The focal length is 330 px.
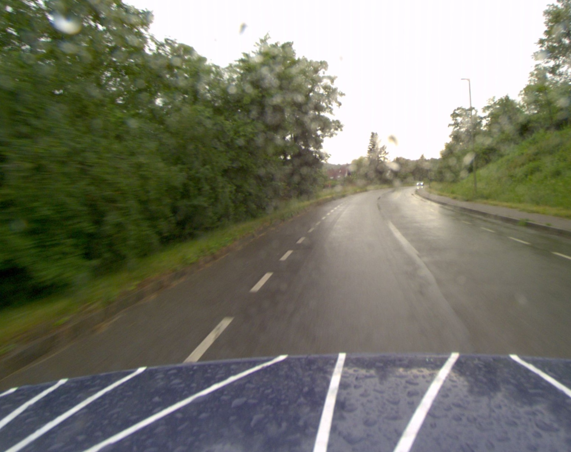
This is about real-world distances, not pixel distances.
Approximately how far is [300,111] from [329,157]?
435 centimetres

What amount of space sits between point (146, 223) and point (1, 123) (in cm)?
265

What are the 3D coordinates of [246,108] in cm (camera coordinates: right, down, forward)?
(-124, -395, 1120)

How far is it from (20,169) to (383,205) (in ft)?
65.5

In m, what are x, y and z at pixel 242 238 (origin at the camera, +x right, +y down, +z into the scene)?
(-1.09, 0.31, 9.69)

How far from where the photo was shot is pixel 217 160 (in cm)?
969

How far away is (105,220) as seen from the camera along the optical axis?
5.35 metres

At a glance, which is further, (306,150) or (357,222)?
(306,150)

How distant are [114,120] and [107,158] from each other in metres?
3.80

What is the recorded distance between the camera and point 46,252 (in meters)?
5.93

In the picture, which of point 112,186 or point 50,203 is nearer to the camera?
point 50,203

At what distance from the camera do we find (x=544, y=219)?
34.5ft

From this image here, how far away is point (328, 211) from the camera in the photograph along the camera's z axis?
1979 cm

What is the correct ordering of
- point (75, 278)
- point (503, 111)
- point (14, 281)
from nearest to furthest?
point (14, 281) < point (75, 278) < point (503, 111)

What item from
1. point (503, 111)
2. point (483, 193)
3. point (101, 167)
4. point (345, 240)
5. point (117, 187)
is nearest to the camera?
point (117, 187)

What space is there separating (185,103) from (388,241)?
7820 mm

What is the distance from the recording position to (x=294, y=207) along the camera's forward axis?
62.5 feet

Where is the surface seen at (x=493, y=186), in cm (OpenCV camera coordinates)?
(1308, -238, 1891)

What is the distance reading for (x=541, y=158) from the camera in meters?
19.7

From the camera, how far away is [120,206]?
566 cm

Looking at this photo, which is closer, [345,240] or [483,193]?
[345,240]

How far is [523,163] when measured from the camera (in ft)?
68.4

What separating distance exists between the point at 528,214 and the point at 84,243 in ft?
46.9
